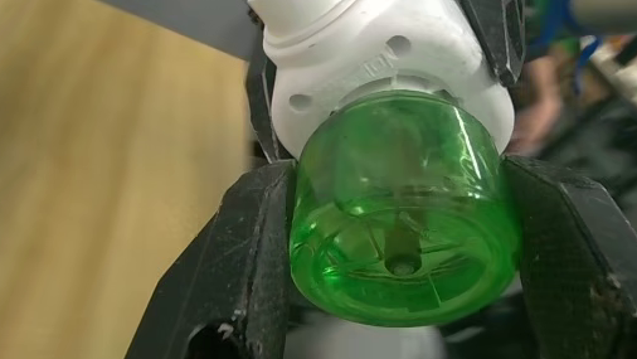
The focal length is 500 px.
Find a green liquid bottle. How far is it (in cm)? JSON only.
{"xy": [399, 209], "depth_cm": 8.4}
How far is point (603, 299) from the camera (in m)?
0.061
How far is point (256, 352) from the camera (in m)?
0.061
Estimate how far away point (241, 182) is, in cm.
8.6
